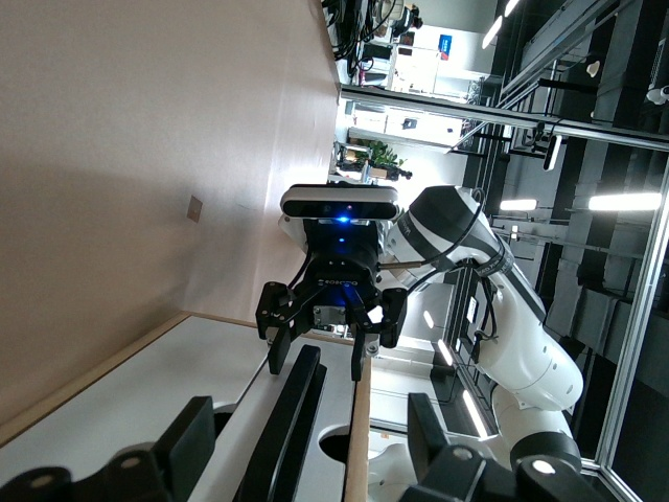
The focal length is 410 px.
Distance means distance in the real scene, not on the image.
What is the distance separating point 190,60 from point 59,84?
0.165 m

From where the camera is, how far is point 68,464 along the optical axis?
213mm

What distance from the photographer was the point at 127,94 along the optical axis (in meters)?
0.287

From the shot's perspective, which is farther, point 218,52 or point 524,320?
point 524,320

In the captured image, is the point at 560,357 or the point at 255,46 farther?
the point at 560,357

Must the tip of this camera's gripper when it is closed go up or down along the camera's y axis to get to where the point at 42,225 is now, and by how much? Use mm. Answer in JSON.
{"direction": "up", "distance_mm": 80}

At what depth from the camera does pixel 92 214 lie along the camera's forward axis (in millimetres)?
273

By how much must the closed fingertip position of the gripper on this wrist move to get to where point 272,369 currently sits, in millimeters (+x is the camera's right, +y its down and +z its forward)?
(-43, 31, 166)

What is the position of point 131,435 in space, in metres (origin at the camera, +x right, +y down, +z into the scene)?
(-0.123, 0.107, 0.240)

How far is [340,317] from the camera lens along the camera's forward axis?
408 millimetres

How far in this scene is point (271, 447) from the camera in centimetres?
21.3

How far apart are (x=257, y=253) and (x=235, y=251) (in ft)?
0.413

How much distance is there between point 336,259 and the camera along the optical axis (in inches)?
16.82

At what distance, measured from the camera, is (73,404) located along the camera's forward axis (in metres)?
0.259

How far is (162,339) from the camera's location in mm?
365

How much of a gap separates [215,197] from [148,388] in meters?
0.255

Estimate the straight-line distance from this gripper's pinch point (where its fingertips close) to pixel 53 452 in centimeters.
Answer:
16.1

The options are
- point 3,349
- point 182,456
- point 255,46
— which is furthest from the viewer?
point 255,46

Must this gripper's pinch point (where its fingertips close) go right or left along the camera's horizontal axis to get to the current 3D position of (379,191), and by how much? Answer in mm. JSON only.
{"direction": "right", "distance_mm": 54}

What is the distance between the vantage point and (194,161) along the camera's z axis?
0.413 meters

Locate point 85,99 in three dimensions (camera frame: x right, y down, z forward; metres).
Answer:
(-0.156, -0.096, 0.248)

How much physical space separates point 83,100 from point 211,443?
0.723ft

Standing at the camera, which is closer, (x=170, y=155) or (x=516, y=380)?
(x=170, y=155)

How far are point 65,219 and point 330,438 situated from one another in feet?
0.722

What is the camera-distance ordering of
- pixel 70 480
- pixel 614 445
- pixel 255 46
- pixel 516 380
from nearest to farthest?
pixel 70 480 → pixel 255 46 → pixel 516 380 → pixel 614 445

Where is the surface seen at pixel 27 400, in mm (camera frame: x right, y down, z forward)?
(-188, 88, 244)

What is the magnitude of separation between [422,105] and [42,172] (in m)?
1.324
